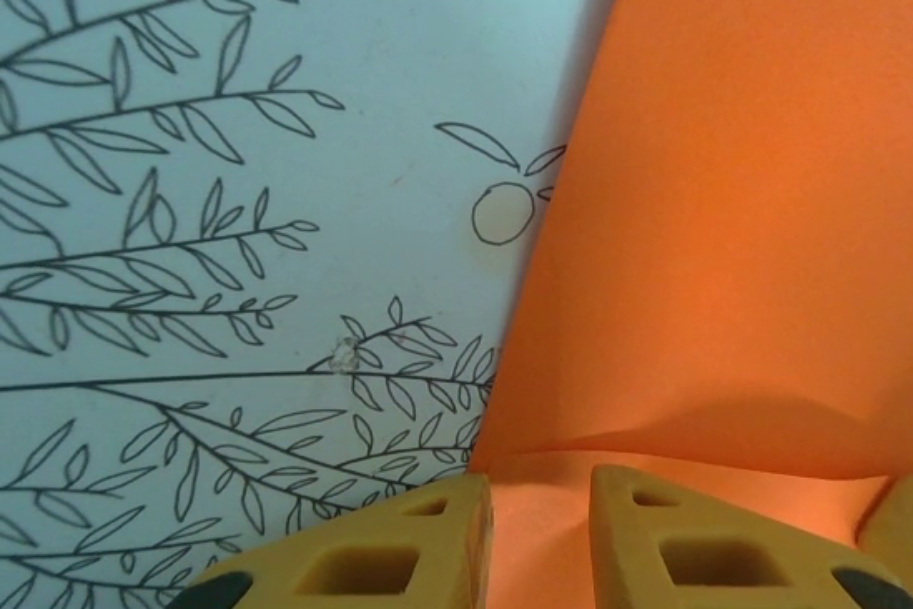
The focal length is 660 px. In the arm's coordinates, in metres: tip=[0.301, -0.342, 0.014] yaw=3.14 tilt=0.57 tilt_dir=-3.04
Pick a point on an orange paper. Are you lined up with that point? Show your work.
Orange paper: pixel (770, 272)
Going straight down, the gripper lands at: (532, 493)
Error right in the image ≈ 0.045 m
Error up in the image ≈ 0.025 m
Image right, in the arm's axes = (cos(yaw), sin(yaw)) = (cos(3.14), sin(3.14)) = (-1.000, 0.002)
Image up, in the arm's axes = (-sin(yaw), cos(yaw)) = (-0.002, -1.000)
Move = error right × image right + error up × image up = 0.045 × (-1.000, 0.002) + 0.025 × (-0.002, -1.000) = (-0.045, -0.025) m
Goal = tip + move = (0.301, -0.342) + (-0.045, -0.025) = (0.256, -0.367) m
Distance to move = √((-0.045)² + (-0.025)²) = 0.051 m
Lined up (within 0.02 m)? 0.051 ≥ 0.02, so no
